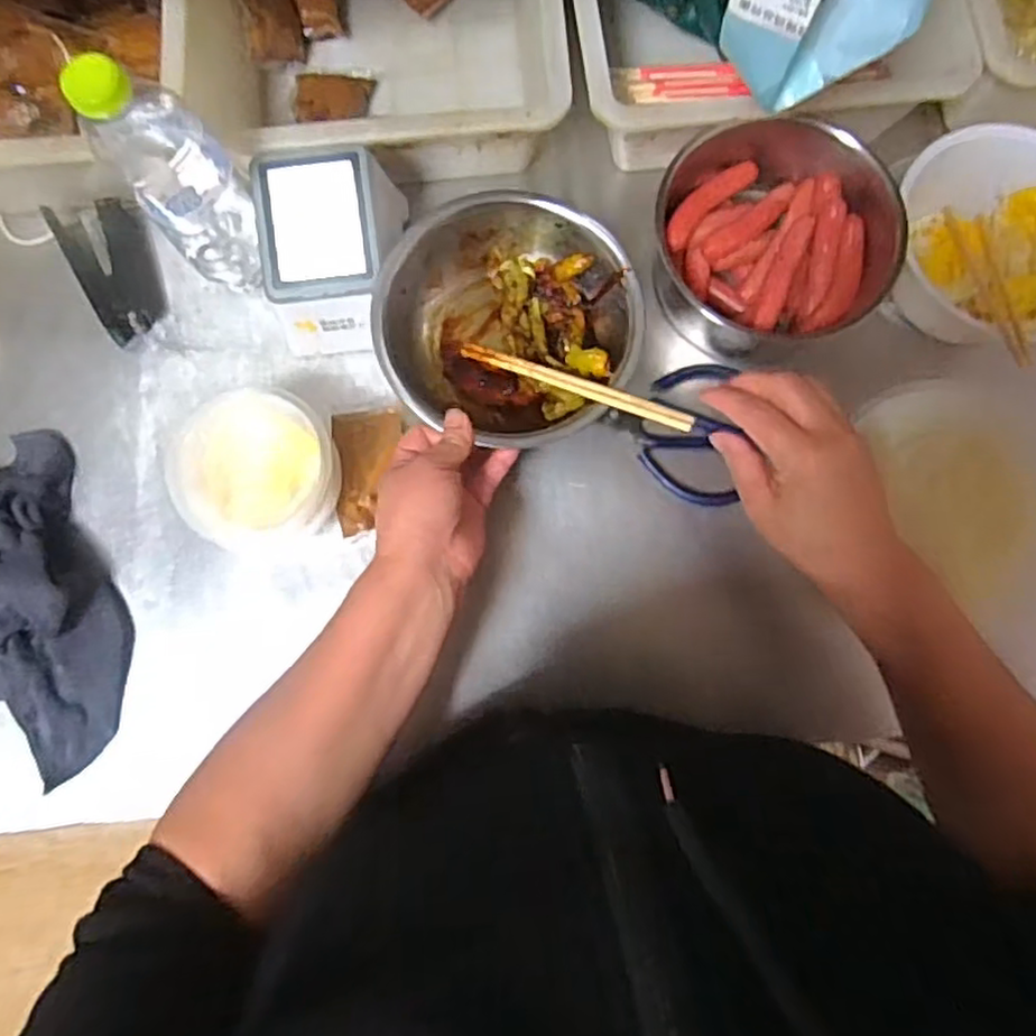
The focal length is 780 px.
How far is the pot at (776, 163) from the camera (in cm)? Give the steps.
Edges: (657, 238), (906, 238)
True size ≈ 18.7 cm
Size in the image = 906 − 657 = 249 px
Depth = focal length × true size / size in the image = 780 × 18.7 / 249 = 58.6 cm
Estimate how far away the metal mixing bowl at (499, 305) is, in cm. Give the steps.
Edges: (370, 322), (645, 324)
True size ≈ 20.0 cm
Size in the image = √((645 − 370)² + (324 − 322)²) = 275 px
Depth = focal length × true size / size in the image = 780 × 20.0 / 275 = 56.7 cm
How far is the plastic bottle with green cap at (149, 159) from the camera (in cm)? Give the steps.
Edges: (66, 62), (262, 291)
True size ≈ 20.3 cm
Size in the image = √((262 − 66)² + (291 − 62)²) = 301 px
Depth = focal length × true size / size in the image = 780 × 20.3 / 301 = 52.6 cm
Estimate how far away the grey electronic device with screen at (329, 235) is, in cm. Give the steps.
Edges: (255, 219), (407, 219)
True size ≈ 11.1 cm
Size in the image = 407 − 255 = 152 px
Depth = focal length × true size / size in the image = 780 × 11.1 / 152 = 57.0 cm
